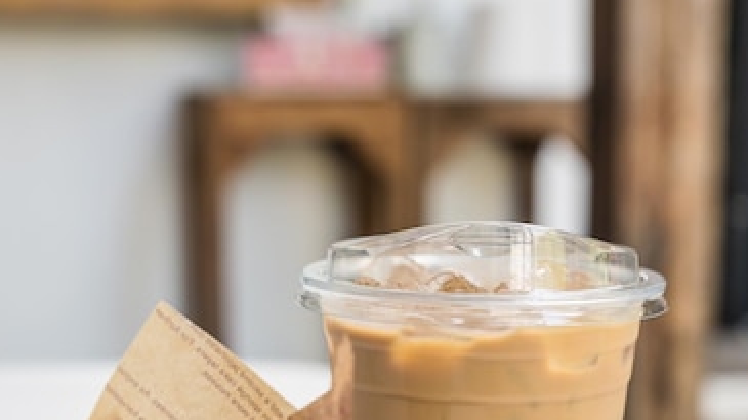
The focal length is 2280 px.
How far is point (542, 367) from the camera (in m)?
0.646
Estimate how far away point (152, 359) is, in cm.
61.2
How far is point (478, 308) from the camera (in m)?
0.637
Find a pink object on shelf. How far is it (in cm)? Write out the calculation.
Pixel: (316, 64)
Edges: (242, 62), (390, 64)
Span in the image = sqrt((390 - 242)^2 + (64 - 62)^2) = 148 px
True span ≈ 16.2 cm
Depth = focal length * true span / span in the image = 2280 * 16.2 / 148 = 249.6 cm
